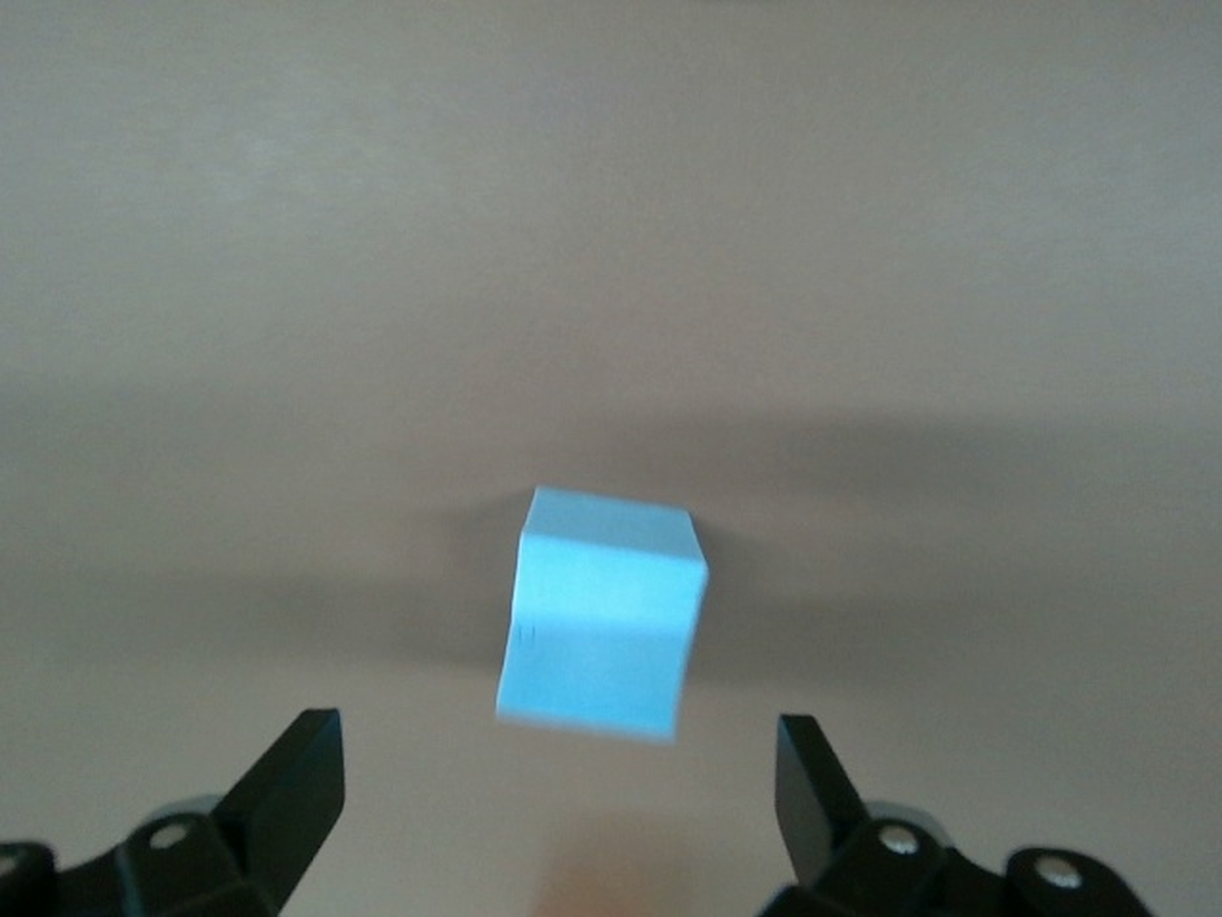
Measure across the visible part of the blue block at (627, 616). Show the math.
True span ≈ 5.8 cm
Opposite edges: (513, 601), (693, 626)
Span in the image = √((693 - 513)² + (626 - 601)²) = 182 px
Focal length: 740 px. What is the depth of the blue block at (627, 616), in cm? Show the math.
Depth = focal length · true span / span in the image = 740 · 5.8 / 182 = 23.6 cm
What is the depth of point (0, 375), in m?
0.278
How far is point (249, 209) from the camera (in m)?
0.266
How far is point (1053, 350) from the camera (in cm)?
28.1
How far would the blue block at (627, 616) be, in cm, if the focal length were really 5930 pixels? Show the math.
Depth = focal length · true span / span in the image = 5930 · 5.8 / 182 = 189.0 cm
